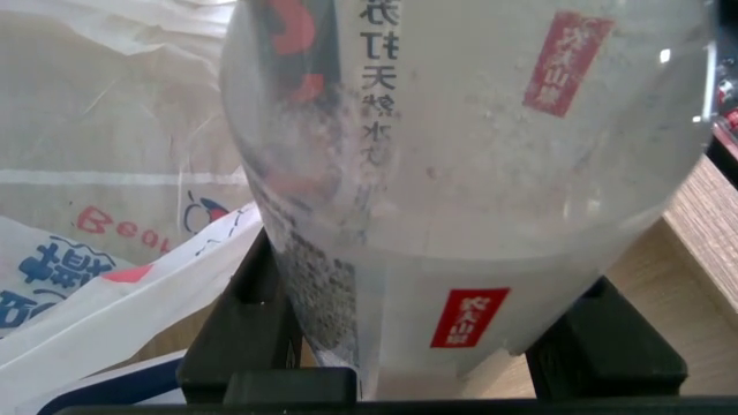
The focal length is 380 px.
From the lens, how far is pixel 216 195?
0.969 feet

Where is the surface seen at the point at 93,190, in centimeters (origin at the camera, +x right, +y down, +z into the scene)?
(-17.0, -1.0, 23.1)

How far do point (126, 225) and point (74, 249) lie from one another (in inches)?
1.38

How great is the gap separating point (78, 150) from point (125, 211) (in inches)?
1.79

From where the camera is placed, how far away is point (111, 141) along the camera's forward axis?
24.7 centimetres

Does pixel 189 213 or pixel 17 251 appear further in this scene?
pixel 189 213

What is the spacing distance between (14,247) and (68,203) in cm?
4.1

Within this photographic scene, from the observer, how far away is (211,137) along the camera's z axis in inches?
12.04

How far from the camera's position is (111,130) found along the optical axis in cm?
24.9

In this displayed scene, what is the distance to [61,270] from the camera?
0.195 m

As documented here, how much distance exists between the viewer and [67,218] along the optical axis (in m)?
0.214

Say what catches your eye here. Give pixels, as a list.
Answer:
- bottle (462,150)

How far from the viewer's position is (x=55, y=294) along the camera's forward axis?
0.190m

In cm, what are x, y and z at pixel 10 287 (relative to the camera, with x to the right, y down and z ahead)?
(-17.1, 3.9, 17.8)

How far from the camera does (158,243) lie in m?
0.245

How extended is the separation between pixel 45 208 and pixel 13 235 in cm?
2.8
